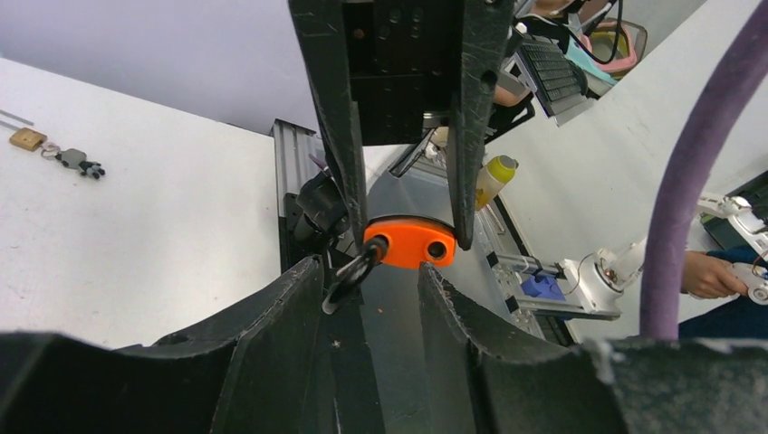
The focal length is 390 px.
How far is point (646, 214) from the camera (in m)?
2.032
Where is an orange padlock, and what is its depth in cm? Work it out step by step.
Location: (419, 237)
Endpoints: (410, 216), (410, 268)
Size in the image = 268 - 216 = 52 px
Physical size: about 2.4 cm
Depth = focal length * physical size / size in the image = 390 * 2.4 / 52 = 18.0 cm
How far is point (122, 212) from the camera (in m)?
0.532
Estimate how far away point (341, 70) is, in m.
0.174
